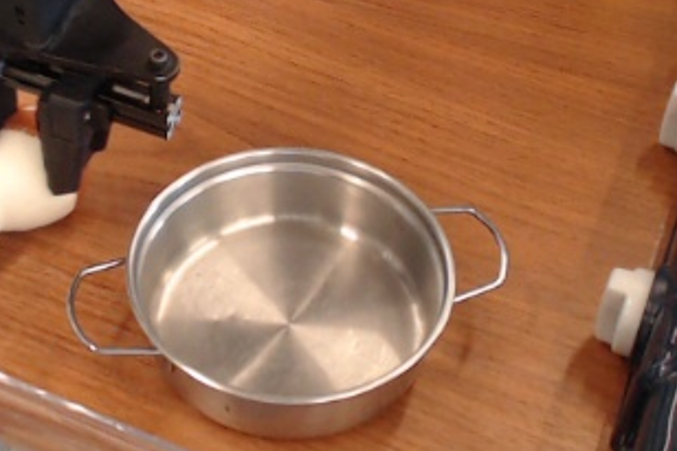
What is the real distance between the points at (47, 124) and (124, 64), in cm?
3.6
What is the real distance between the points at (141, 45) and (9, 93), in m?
0.07
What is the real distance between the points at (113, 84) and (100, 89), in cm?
0.6
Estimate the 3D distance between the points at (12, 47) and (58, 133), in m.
0.03
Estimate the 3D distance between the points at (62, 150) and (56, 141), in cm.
0.4
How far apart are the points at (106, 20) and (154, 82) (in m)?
0.03
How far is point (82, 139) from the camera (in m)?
0.40
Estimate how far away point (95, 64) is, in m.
0.38
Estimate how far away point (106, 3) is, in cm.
40.0
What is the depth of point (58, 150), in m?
0.41
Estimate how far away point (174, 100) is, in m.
0.40
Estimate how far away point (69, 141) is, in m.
0.41
